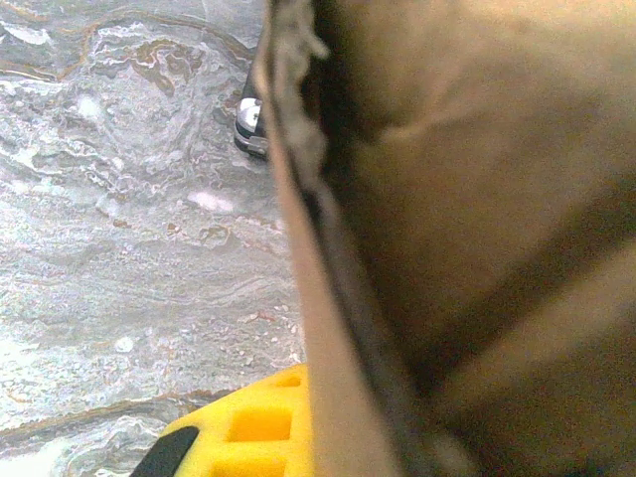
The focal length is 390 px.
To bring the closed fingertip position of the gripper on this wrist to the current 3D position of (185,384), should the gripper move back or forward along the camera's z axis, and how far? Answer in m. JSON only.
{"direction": "forward", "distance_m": 0.167}

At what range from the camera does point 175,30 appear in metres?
0.31

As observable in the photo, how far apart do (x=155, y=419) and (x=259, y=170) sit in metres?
0.19

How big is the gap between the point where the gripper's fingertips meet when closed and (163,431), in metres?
0.21

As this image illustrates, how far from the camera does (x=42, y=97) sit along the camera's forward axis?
275mm

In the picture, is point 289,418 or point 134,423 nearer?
point 289,418

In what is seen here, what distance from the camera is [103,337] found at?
0.831 ft

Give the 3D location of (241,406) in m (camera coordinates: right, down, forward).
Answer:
(-0.014, 0.030, 0.070)

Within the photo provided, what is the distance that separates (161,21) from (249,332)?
0.844 ft

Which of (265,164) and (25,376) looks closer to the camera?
(25,376)

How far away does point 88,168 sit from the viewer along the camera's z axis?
0.896ft

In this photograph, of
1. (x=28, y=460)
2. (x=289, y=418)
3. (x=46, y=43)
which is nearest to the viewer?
(x=289, y=418)

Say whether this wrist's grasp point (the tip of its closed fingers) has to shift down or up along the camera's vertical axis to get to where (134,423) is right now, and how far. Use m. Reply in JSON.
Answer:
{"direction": "down", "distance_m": 0.083}

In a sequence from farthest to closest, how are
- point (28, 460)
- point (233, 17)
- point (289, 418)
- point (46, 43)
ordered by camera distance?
point (233, 17)
point (46, 43)
point (28, 460)
point (289, 418)

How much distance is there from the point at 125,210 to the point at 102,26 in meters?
0.15

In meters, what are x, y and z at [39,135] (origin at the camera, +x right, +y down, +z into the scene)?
(-0.198, -0.072, 0.269)

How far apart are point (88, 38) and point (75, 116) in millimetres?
66

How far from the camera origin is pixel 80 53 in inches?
11.38

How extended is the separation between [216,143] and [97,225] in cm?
10.3

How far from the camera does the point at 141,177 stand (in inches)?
11.09

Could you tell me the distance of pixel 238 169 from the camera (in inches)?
11.92

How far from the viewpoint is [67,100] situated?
10.98 inches

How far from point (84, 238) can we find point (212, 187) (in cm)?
9.3

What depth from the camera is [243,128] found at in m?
0.26

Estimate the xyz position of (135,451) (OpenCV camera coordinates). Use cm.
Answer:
(-11.9, 13.5, 24.4)

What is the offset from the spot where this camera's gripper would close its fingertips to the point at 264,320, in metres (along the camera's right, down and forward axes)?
(-0.043, 0.024, 0.191)
